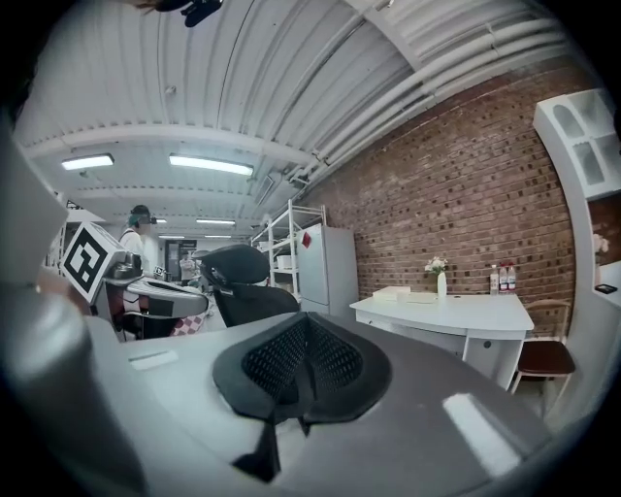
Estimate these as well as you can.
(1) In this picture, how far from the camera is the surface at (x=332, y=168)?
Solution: 2.20 meters
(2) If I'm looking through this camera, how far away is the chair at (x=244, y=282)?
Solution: 0.47 meters
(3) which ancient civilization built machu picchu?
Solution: machu picchu was built by the inca.
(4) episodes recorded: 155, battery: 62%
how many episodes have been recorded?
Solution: 155 episodes have been recorded.
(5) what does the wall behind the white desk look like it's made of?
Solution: it looks like it's made of brick.
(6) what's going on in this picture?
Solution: it's a fisheye view of a workshop-like room with a black mesh object on a grey surface up front, a white desk by a brick wall, some chairs, and a person in the background.
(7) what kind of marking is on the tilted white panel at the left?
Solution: a black and white square marker
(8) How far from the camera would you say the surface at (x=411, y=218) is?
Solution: 1.26 meters
